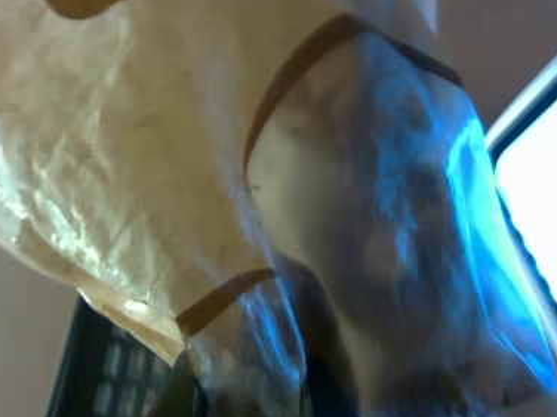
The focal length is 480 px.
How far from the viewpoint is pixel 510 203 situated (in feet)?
0.572

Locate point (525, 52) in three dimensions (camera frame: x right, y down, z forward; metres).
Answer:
(0.124, -0.079, 0.241)

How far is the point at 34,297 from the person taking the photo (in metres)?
0.902

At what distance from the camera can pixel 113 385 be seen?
1.597 feet

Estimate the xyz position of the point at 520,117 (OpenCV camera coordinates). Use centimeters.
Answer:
(8.4, -3.2, 16.7)

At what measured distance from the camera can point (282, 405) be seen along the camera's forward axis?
70mm

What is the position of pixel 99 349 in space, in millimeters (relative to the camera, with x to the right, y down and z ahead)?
(-182, 144, 488)

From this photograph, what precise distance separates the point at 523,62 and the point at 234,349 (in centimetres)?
23.9

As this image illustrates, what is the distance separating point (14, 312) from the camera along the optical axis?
0.886 m

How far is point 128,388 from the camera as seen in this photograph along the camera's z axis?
1.613ft

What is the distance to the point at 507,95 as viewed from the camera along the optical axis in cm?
27.2

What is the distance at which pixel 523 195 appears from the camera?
169 mm

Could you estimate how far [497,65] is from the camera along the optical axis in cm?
25.5
